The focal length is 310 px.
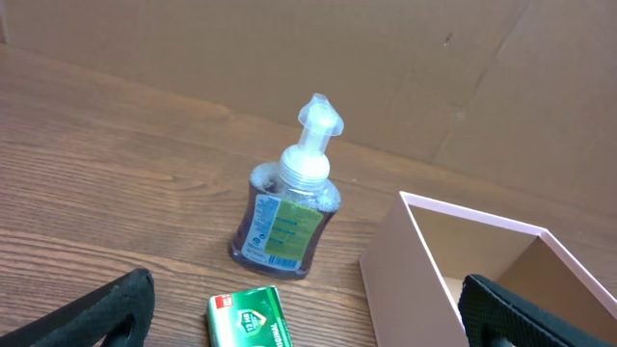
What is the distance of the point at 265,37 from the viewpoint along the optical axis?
0.528 m

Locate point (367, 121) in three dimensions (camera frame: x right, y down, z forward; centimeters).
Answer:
(11.5, -10.6, 62.5)

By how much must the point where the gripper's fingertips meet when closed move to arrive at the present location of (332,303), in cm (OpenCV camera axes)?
(2.2, 9.1, 20.8)

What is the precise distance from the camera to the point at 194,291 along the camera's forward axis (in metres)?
0.268

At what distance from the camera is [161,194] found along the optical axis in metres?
0.350

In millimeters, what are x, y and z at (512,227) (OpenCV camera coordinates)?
(220, 58, 337)

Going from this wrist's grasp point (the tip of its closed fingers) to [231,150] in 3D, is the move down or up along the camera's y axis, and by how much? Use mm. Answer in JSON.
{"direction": "up", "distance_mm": 70}

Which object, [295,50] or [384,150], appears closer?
[295,50]

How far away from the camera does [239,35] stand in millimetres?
524

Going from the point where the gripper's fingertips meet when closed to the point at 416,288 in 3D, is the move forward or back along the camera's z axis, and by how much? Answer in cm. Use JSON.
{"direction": "forward", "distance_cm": 14.5}

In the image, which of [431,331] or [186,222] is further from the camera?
[186,222]

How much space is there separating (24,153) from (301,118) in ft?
1.034

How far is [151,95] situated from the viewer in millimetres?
535

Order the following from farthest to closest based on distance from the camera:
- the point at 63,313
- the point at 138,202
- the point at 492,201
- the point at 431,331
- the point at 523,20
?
the point at 492,201
the point at 523,20
the point at 138,202
the point at 431,331
the point at 63,313

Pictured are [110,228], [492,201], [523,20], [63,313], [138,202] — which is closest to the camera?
[63,313]

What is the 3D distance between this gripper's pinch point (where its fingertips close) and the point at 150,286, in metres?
0.047

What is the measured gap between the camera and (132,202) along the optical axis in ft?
1.069

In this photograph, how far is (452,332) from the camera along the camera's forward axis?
7.71 inches

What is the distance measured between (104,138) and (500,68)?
664 mm

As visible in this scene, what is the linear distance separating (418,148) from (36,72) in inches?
27.03

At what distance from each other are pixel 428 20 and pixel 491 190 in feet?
1.257

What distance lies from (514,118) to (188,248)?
0.660 m

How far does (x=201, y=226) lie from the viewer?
0.330m

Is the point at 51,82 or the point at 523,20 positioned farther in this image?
the point at 523,20

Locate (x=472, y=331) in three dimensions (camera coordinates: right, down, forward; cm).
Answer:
(4.6, 4.4, 8.8)

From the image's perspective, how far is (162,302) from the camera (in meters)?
0.251

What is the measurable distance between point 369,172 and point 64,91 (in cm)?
49.6
